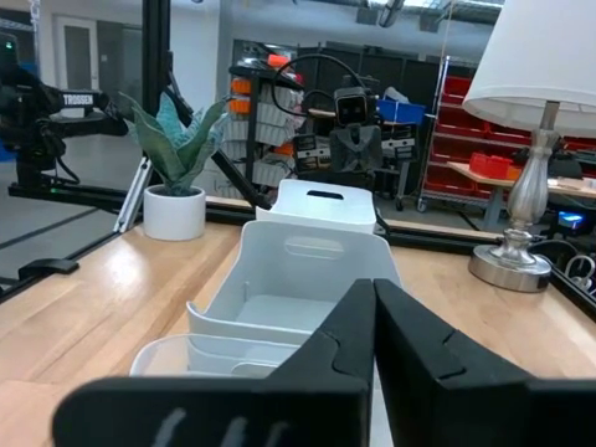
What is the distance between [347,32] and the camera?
4418mm

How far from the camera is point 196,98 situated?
4666 millimetres

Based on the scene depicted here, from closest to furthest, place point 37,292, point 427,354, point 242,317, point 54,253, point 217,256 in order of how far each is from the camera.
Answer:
point 427,354
point 242,317
point 37,292
point 217,256
point 54,253

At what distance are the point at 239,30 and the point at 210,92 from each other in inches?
30.10

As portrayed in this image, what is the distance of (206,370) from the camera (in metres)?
0.22

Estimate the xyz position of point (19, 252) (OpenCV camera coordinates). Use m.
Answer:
(-1.624, 0.172, 2.490)

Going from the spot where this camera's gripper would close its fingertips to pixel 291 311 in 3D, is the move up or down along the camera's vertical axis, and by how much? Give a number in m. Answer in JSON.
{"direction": "down", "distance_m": 0.070}

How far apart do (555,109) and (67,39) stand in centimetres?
526.0

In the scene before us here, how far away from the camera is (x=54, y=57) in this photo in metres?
4.57

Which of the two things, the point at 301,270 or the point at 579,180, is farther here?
the point at 579,180

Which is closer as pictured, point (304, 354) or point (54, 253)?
point (304, 354)

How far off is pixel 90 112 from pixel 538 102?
0.88 m

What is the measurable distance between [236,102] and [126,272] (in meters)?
2.12

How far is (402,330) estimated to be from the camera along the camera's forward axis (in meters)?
0.07

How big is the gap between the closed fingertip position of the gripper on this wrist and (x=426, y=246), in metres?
0.66

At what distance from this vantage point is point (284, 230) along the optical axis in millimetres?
398

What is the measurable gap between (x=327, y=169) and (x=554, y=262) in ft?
1.45

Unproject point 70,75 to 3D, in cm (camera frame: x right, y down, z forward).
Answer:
(-249.9, -163.7, 465.4)

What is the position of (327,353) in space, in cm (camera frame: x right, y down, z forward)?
(0.5, 2.1, 6.5)

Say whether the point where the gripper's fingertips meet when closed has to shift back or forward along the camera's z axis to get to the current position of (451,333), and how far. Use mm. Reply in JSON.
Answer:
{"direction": "back", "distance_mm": 37}

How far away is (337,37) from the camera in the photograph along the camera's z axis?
4.44 metres

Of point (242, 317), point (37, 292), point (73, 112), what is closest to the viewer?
point (242, 317)

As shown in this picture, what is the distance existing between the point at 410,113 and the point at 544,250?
328.2 centimetres

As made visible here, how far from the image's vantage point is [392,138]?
1.870 feet

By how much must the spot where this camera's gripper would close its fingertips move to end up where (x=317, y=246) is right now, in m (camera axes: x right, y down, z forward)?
(0.000, 0.004, 0.295)

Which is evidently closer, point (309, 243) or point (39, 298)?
point (309, 243)

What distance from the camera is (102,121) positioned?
90.4 centimetres
